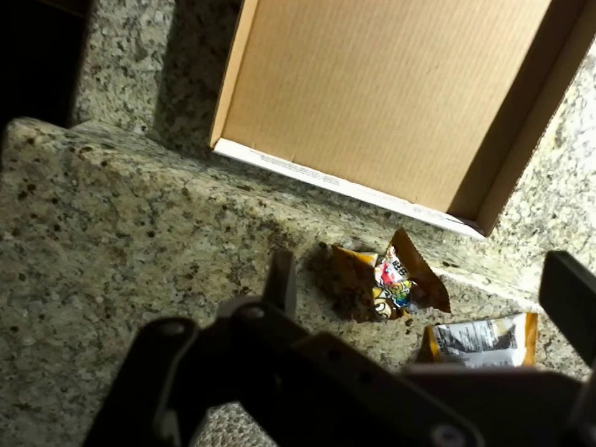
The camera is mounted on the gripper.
range to the silver-and-orange packet at (482,338) ... 443 millimetres
range to the spot at (460,177) ... 513 millimetres
range to the spot at (285,244) ... 424 millimetres
range to the spot at (45,333) ... 457 millimetres
range to the spot at (592,355) ... 125 millimetres
range to the spot at (241,401) ... 119 millimetres
